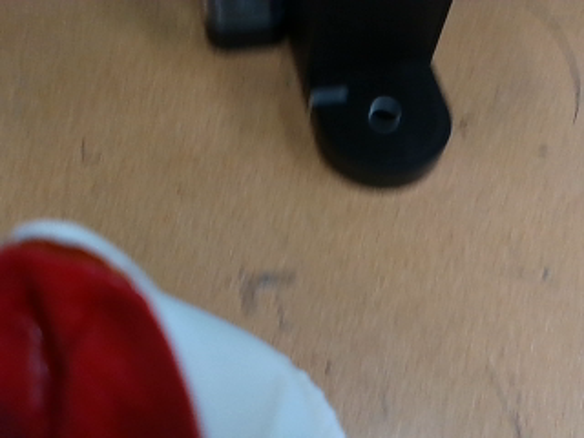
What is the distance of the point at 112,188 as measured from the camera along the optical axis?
0.46 m

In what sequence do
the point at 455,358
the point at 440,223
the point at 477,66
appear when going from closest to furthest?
the point at 455,358, the point at 440,223, the point at 477,66

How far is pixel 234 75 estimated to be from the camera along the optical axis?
0.53 m

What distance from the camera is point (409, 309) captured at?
0.43 m

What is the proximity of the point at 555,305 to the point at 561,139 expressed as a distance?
0.17 meters

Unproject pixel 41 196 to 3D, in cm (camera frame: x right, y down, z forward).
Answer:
(-21.0, -1.8, 45.5)

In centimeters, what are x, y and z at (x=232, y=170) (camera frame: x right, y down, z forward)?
(-5.9, -4.1, 48.0)

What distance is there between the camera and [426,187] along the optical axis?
0.48 m

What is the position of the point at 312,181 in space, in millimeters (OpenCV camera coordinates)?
(10, -32, 480)

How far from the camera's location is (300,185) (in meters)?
0.48

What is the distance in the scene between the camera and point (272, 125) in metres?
0.51

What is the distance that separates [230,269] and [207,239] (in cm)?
3.2

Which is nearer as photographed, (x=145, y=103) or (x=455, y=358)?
(x=455, y=358)

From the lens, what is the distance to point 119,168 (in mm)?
473

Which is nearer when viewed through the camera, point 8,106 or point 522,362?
point 522,362

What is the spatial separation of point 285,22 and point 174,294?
280 millimetres

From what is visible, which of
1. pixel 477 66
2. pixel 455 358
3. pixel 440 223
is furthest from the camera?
pixel 477 66

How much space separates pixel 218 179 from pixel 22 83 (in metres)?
0.20

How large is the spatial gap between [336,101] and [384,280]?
0.16 m

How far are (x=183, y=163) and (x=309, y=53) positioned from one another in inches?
5.60

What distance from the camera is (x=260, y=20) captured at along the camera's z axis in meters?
0.52

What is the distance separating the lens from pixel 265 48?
1.793 ft
